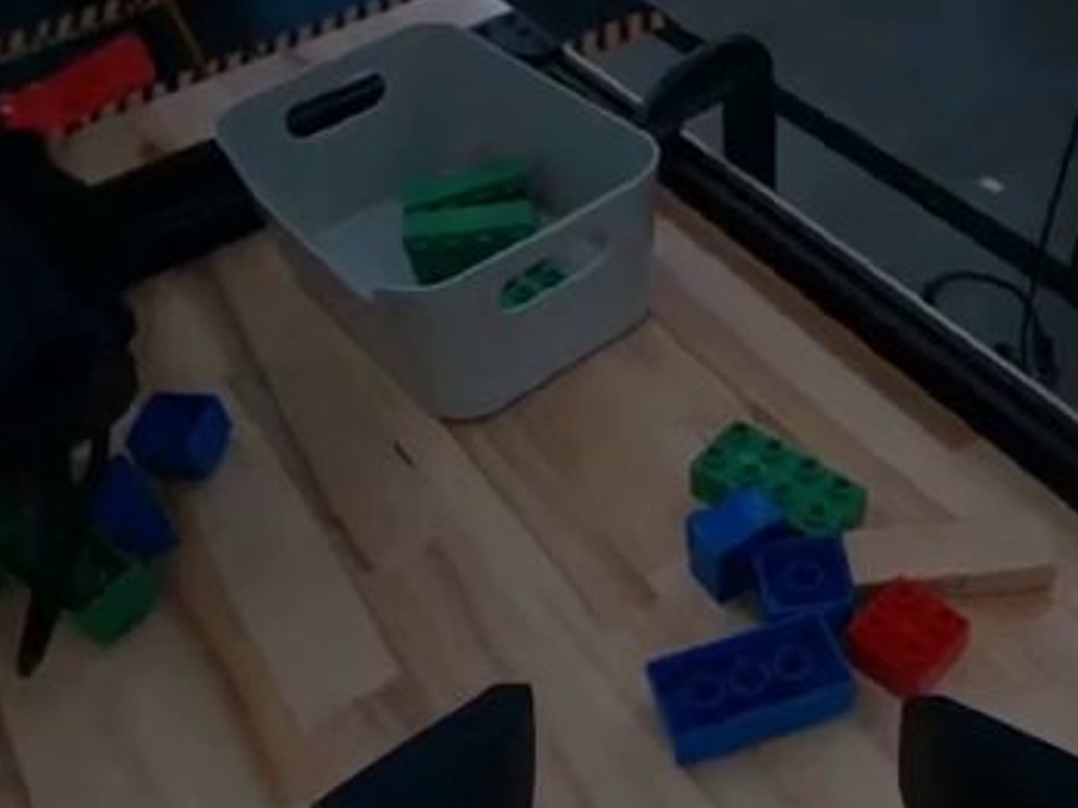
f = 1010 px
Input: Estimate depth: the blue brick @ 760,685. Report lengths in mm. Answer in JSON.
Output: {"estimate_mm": 337}
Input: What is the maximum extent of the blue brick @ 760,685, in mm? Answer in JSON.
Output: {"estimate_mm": 65}
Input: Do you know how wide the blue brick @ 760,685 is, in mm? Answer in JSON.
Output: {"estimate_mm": 35}
